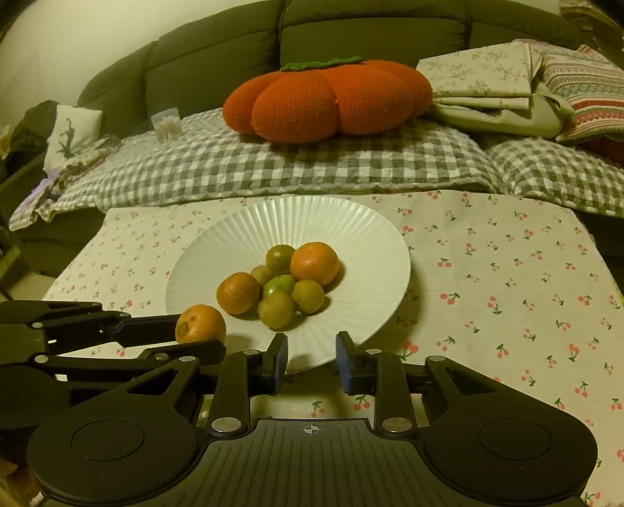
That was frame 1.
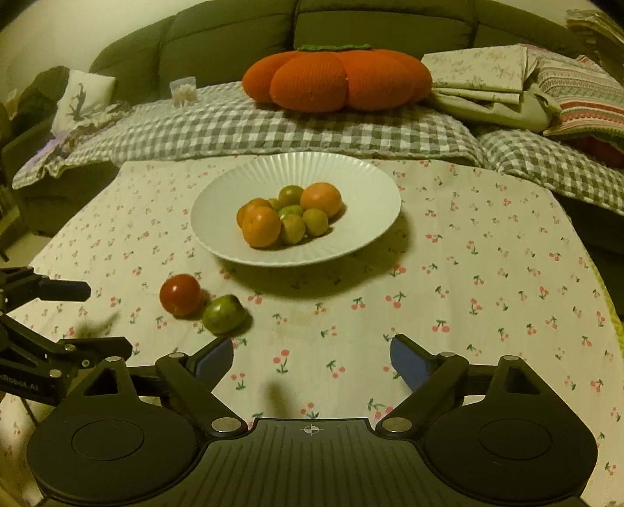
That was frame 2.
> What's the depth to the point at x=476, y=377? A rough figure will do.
79 millimetres.
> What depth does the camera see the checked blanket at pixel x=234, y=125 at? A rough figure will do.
454 millimetres.
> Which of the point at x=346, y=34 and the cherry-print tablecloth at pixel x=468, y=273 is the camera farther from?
The point at x=346, y=34.
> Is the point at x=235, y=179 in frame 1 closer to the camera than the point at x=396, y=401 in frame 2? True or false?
False.
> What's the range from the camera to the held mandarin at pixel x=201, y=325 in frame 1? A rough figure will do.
167 millimetres.
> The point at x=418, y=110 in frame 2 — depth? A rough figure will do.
466 millimetres.
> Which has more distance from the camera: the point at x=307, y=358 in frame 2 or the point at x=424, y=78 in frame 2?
The point at x=424, y=78 in frame 2.
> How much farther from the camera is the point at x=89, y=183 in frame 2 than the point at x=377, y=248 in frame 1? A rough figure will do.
345 millimetres.
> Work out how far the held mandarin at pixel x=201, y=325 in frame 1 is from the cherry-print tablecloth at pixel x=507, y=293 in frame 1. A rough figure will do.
253 millimetres.
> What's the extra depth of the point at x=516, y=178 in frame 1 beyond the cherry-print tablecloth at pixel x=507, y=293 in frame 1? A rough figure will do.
112 millimetres.
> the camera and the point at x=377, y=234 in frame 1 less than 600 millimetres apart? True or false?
True.
